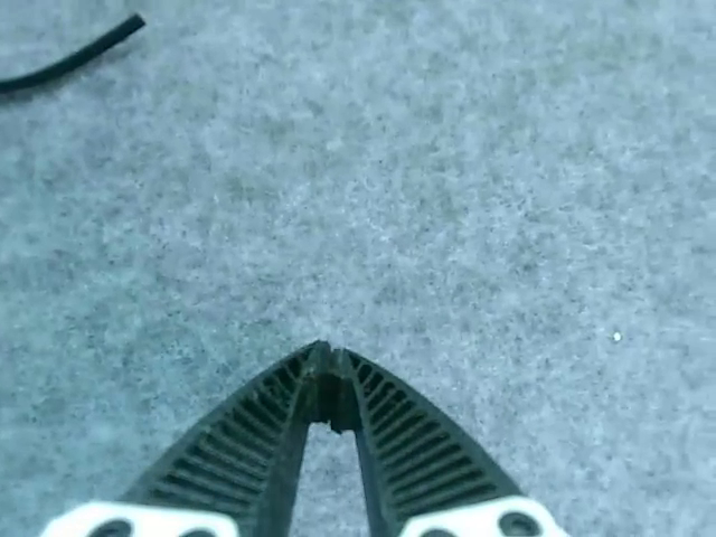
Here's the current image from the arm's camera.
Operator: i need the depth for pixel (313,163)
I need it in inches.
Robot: Maybe 5.8in.
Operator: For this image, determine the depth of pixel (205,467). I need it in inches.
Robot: Looks like 3.4in.
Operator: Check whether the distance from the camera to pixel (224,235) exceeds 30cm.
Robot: no
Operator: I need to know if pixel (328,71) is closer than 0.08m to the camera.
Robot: no
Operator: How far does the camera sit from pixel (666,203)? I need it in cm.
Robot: It's about 14.7cm away.
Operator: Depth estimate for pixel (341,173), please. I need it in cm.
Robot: I'd estimate 14.7cm.
